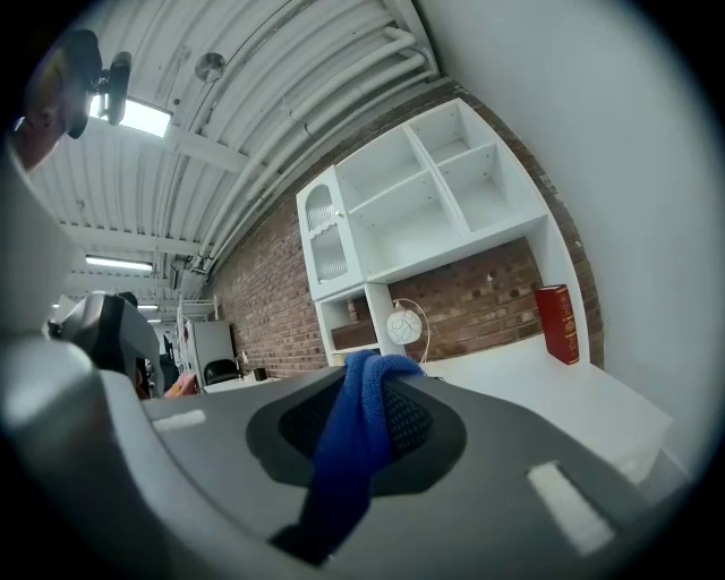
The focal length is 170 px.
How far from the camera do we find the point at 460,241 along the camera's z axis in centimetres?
51.4

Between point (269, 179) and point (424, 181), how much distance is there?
154.2 cm

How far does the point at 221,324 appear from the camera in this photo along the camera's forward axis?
78.93 inches

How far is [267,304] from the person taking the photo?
1.62m

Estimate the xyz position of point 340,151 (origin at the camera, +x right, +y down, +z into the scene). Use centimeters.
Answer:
(-18.3, -113.9, 123.2)

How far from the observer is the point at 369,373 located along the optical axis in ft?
0.28

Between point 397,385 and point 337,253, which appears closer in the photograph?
point 397,385

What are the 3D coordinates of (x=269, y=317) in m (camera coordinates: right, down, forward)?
(-0.946, 0.334, 1.601)

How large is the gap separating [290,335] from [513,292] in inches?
62.67

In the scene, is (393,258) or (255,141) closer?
(393,258)

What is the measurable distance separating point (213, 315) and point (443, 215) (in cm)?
373.2

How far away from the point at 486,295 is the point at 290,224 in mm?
1605

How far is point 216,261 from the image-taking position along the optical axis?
2.57 metres

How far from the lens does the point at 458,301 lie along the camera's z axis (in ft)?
2.54

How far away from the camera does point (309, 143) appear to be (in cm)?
116.2

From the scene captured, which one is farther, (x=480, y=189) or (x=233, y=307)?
(x=233, y=307)

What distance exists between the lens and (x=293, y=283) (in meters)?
1.41
